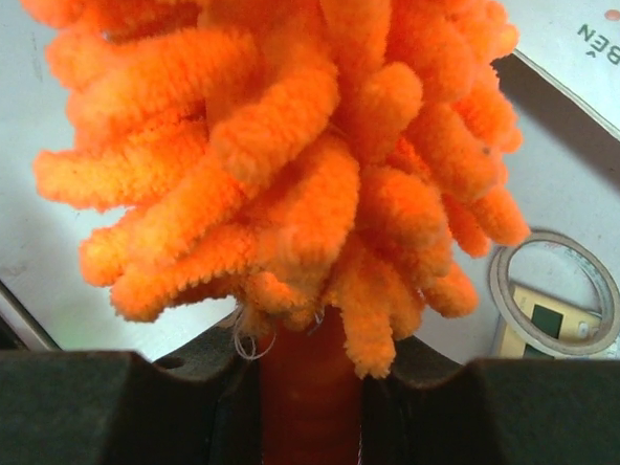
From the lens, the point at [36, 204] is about 0.290 m away.
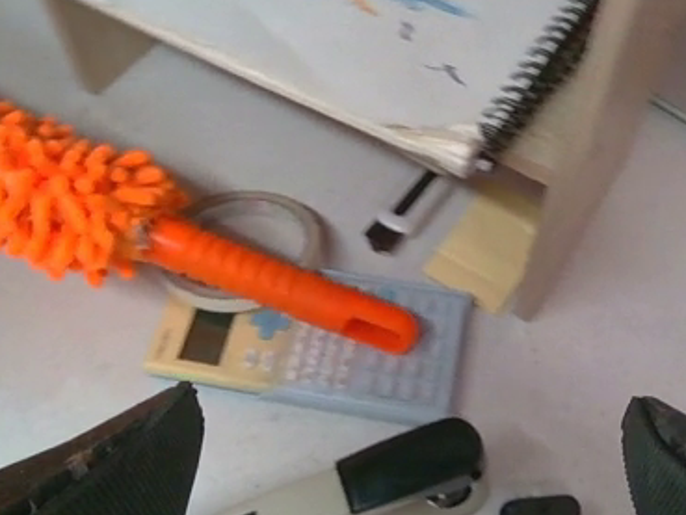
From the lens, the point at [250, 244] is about 0.442 m away.
